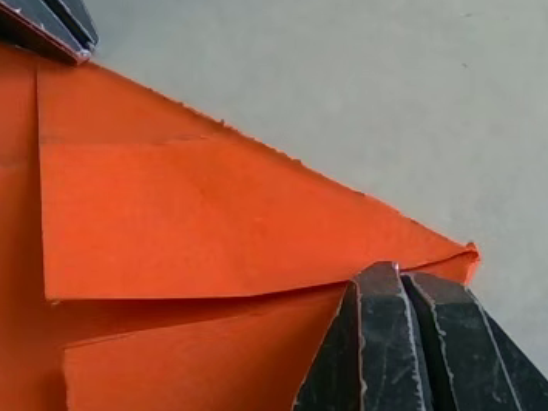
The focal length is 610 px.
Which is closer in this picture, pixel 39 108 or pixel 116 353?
pixel 116 353

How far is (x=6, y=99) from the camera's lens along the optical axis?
0.127 metres

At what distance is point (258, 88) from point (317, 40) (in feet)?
0.068

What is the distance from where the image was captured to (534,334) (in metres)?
0.101

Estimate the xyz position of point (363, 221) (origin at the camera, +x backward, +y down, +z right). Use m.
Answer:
(-0.113, 0.003, 0.017)

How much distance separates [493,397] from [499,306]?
1.85 inches

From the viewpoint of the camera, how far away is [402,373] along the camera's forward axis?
65 mm

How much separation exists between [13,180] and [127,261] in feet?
0.098

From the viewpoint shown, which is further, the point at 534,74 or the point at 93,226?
the point at 534,74

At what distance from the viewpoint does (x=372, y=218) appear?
11.4 centimetres

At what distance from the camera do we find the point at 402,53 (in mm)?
139

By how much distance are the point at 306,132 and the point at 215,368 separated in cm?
5.3

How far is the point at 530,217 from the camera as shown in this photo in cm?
11.5

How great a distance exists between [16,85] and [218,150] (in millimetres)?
43

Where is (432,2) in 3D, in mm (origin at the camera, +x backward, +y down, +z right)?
(-150, -52, 40)

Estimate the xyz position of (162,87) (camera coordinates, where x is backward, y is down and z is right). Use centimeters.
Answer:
(-13.2, -2.5, -2.3)

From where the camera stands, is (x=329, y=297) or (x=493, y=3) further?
(x=493, y=3)

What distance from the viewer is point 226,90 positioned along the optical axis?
0.431ft

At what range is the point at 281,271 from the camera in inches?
4.18

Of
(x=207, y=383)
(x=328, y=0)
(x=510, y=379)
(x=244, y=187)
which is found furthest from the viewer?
(x=328, y=0)

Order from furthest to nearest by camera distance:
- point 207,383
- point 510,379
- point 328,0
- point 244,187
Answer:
point 328,0, point 244,187, point 207,383, point 510,379

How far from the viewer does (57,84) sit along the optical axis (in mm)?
130
